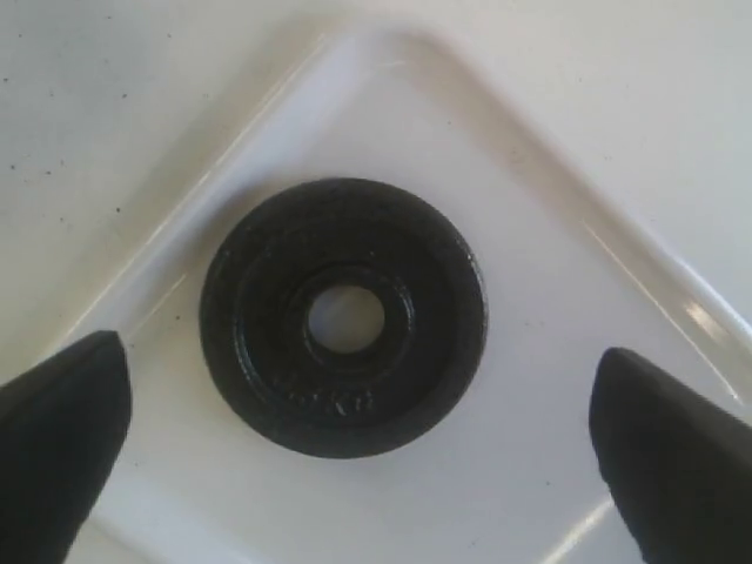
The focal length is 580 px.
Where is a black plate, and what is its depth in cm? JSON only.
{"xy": [342, 316], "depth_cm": 17.9}
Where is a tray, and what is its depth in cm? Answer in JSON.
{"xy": [529, 223], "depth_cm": 18.6}
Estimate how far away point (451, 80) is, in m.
0.17
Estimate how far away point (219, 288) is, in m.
0.17
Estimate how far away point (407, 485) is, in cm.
19.2
